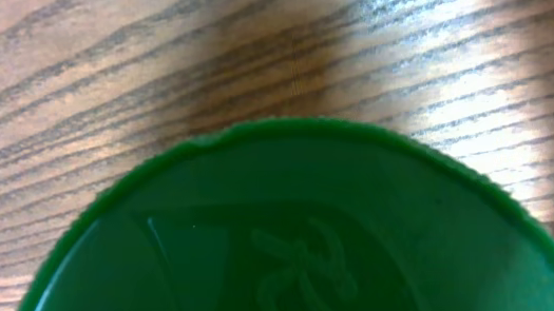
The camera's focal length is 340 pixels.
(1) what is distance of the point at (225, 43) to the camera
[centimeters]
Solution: About 11 cm
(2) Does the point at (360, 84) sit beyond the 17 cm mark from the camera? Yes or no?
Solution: No
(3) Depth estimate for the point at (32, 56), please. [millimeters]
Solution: About 114 mm
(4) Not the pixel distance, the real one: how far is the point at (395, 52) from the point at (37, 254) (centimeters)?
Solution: About 16 cm
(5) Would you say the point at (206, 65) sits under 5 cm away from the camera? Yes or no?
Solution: No
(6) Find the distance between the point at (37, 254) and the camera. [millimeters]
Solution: About 148 mm
